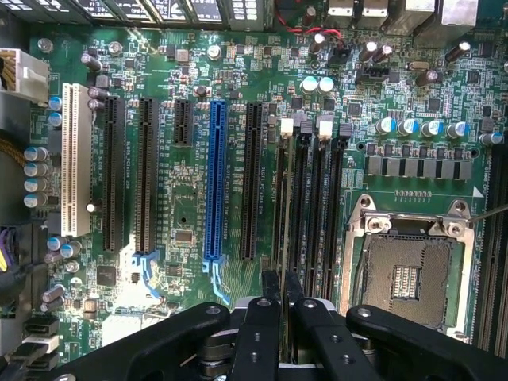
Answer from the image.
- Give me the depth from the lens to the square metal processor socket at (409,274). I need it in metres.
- approx. 0.185 metres
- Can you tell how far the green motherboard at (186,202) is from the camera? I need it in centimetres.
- approx. 18.7 centimetres
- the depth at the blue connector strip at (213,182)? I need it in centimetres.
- approx. 17.7 centimetres
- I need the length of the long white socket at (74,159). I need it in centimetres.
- approx. 8.4 centimetres
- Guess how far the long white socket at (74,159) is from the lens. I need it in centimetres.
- approx. 17.2 centimetres
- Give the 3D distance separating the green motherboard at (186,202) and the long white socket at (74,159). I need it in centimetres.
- approx. 6.6 centimetres
